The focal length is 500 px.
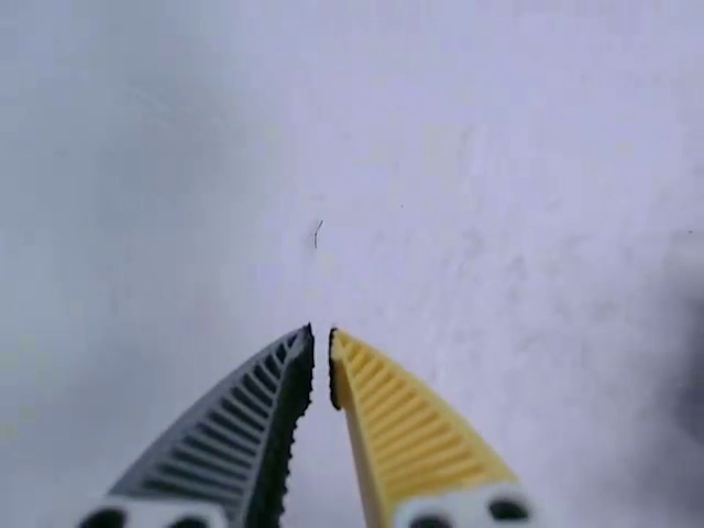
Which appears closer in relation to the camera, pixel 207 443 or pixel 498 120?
pixel 207 443

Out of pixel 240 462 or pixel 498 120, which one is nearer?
pixel 240 462

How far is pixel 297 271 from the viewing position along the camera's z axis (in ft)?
0.846

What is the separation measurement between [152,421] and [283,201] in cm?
13.3

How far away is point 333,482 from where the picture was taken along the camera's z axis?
0.249 m

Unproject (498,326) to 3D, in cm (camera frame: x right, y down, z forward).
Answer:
(7.2, 3.0, 24.7)

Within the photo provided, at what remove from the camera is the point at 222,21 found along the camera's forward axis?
10.67 inches

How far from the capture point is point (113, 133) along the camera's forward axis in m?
0.273

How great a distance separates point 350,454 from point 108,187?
19.1 centimetres

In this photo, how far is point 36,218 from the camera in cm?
27.4

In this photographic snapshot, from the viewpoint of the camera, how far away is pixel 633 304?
0.791 feet

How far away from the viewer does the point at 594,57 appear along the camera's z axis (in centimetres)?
25.0

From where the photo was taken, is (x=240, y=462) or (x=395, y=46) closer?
(x=240, y=462)

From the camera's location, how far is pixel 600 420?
240 mm

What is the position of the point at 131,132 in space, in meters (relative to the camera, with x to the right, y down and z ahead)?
(-0.121, -0.072, 0.272)

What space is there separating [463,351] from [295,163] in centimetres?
13.0

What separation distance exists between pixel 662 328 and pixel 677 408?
0.038m

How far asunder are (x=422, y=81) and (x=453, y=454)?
213 mm

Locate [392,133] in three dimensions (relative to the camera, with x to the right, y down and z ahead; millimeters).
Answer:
(20, -68, 258)

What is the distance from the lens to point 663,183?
0.797 feet
